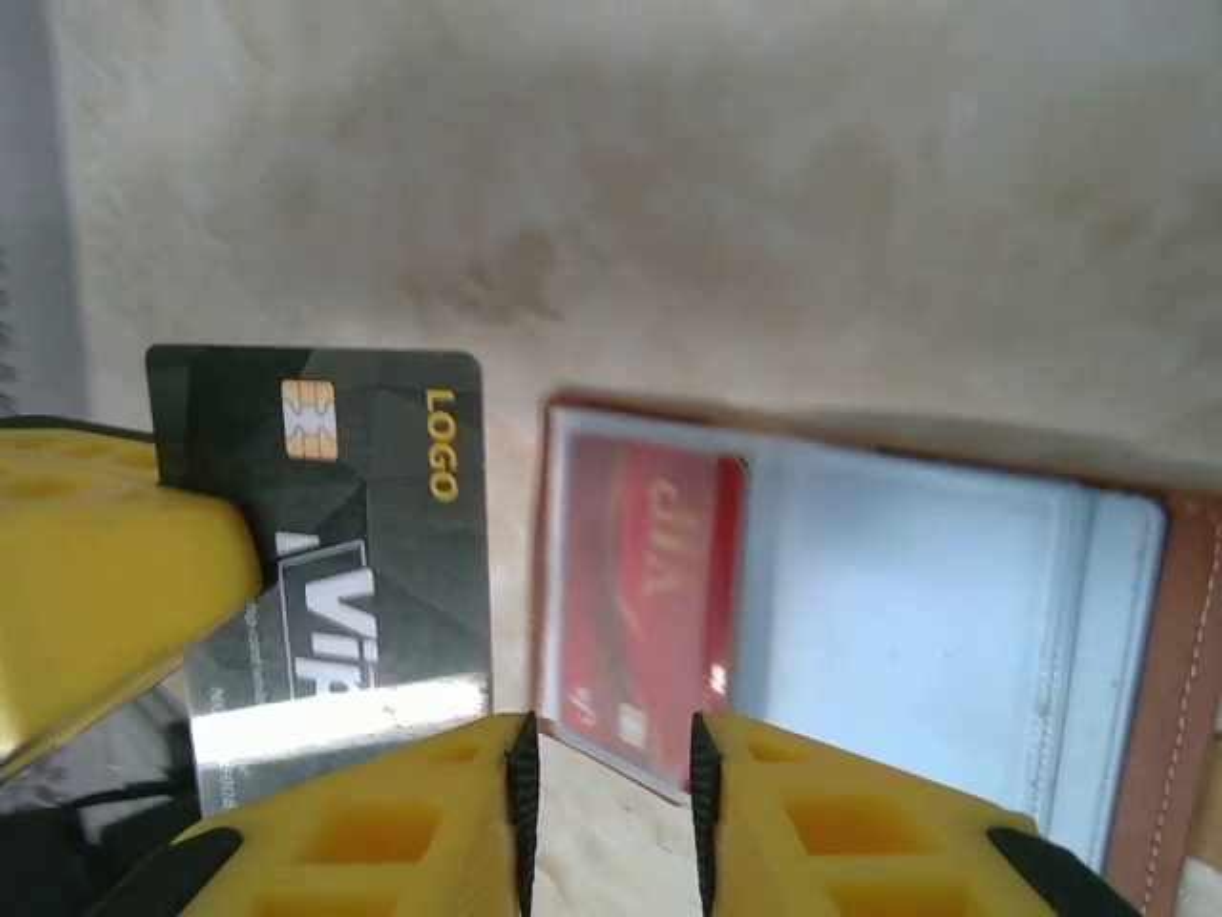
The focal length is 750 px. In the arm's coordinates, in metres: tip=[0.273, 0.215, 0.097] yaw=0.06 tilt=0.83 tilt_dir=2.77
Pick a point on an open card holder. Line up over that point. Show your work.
Open card holder: pixel (1188, 650)
Going straight down, the gripper lands at: (894, 605)
Error right in the image ≈ 0.046 m
Error up in the image ≈ 0.002 m
Image right, in the arm's axes = (cos(yaw), sin(yaw)) = (cos(0.06), sin(0.06)) = (0.998, 0.060)
Image up, in the arm's axes = (-sin(yaw), cos(yaw)) = (-0.060, 0.998)
Move = error right × image right + error up × image up = 0.046 × (0.998, 0.060) + 0.002 × (-0.060, 0.998) = (0.046, 0.005) m
Goal = tip + move = (0.273, 0.215) + (0.046, 0.005) = (0.319, 0.220) m
Length of the move = √(0.046² + 0.005²) = 0.046 m
Lined up already (within 0.02 m)? 0.046 ≥ 0.02, so no
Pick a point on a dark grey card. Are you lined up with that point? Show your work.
Dark grey card: pixel (352, 518)
Going straight down, the gripper lands at: (894, 605)
Error right in the image ≈ -0.044 m
Error up in the image ≈ 0.026 m
Image right, in the arm's axes = (cos(yaw), sin(yaw)) = (cos(0.06), sin(0.06)) = (0.998, 0.060)
Image up, in the arm's axes = (-sin(yaw), cos(yaw)) = (-0.060, 0.998)
Move = error right × image right + error up × image up = -0.044 × (0.998, 0.060) + 0.026 × (-0.060, 0.998) = (-0.045, 0.023) m
Goal = tip + move = (0.273, 0.215) + (-0.045, 0.023) = (0.228, 0.238) m
Length of the move = √((-0.045)² + 0.023²) = 0.051 m
Lined up (within 0.02 m)? 0.051 ≥ 0.02, so no
